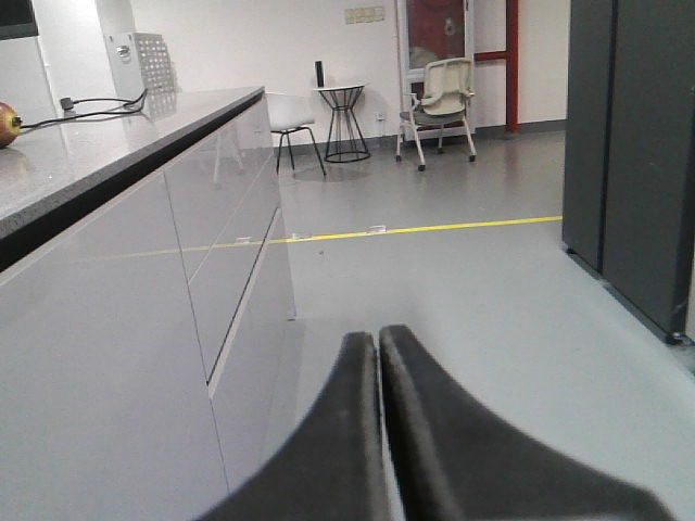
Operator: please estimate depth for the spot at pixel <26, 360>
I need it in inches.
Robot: Roughly 18.0 inches.
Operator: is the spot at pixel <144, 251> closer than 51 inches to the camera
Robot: Yes.
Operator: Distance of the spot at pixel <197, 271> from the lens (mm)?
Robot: Roughly 925 millimetres.
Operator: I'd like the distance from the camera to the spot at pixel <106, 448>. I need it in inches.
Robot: Roughly 22.9 inches.
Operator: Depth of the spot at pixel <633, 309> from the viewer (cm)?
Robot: Roughly 186.4 centimetres.
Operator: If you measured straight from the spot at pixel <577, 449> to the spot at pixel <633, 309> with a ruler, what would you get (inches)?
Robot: Roughly 30.4 inches.
